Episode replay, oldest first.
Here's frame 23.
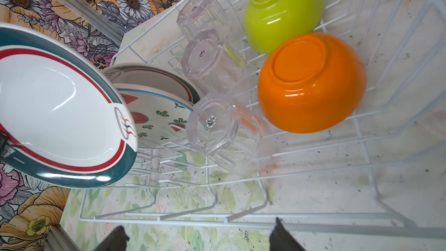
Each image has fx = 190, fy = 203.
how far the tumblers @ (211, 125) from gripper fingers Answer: 12.0 centimeters
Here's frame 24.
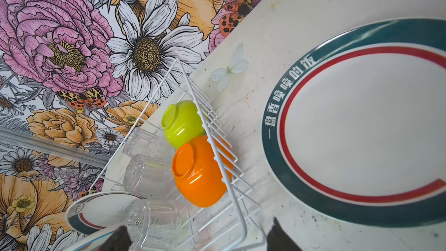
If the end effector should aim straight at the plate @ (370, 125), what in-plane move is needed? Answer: right 18.0 centimeters; up 0.3 centimeters
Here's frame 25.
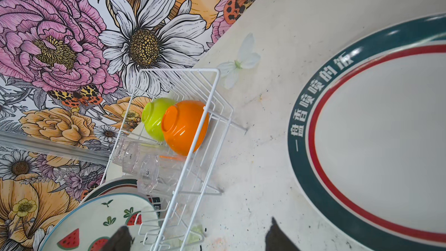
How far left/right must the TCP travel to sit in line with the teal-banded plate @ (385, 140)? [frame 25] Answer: right 18.2 centimeters
